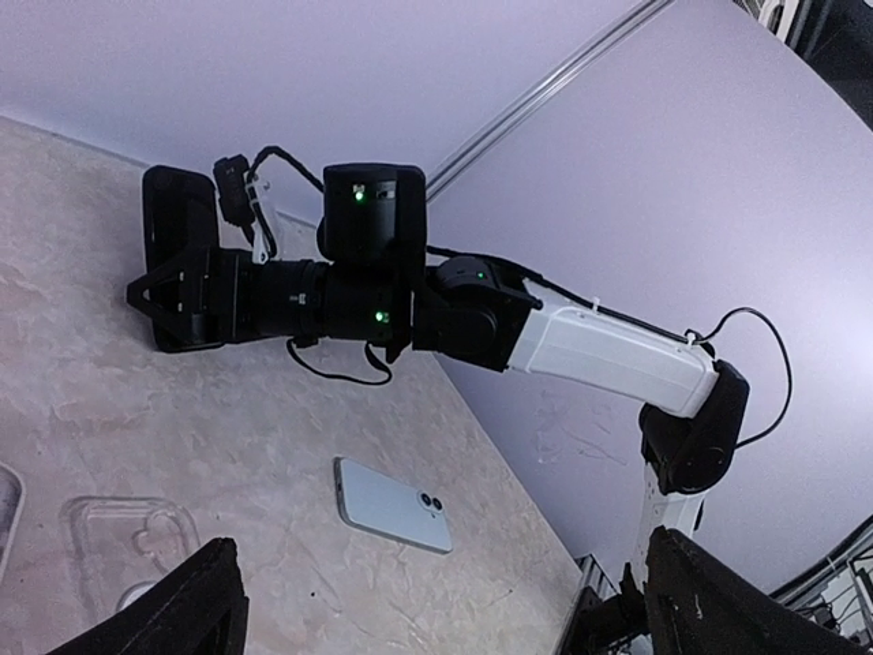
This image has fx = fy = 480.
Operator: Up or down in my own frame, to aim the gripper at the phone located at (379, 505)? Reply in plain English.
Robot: In the tool frame, the vertical direction toward the phone located at (379, 505) is down.
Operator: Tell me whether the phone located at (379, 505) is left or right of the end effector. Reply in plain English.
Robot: In this image, the phone located at (379, 505) sits on the gripper's left.
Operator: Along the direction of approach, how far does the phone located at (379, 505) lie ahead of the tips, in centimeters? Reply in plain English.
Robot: Along the gripper's pointing direction, the phone located at (379, 505) lies ahead of the fingertips by 24.9 centimeters.
